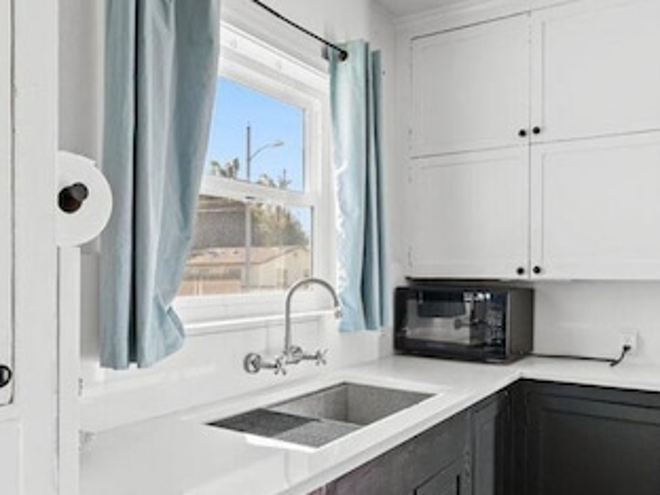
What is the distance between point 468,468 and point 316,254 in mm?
1034

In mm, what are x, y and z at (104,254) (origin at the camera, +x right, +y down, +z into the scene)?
(-547, 23, 1524)

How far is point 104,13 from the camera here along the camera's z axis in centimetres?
165

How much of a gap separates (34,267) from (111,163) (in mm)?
642

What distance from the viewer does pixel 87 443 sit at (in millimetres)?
1446

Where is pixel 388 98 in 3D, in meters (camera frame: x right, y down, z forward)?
(0.29, -0.71, 2.96)

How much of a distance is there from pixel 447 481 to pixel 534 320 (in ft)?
4.07

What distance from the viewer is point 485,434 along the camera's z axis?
2.13 m

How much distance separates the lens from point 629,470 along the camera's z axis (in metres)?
2.14

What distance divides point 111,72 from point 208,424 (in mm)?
964

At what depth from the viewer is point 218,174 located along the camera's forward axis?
2.09 m

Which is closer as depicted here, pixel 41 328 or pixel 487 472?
pixel 41 328

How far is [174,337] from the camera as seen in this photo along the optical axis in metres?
1.65

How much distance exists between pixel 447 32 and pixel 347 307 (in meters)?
1.40

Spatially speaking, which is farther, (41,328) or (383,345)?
(383,345)

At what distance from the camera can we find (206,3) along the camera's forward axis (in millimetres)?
1739

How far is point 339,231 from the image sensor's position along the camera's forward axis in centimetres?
247

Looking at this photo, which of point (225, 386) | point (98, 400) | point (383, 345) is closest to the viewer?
point (98, 400)

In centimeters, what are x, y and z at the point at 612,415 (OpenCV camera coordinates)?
(107, 64, 218)

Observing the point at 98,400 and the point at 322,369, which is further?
the point at 322,369

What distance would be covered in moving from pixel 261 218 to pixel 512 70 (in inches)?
51.7

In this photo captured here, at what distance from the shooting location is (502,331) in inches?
98.4

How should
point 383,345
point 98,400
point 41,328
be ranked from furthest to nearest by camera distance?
point 383,345 → point 98,400 → point 41,328
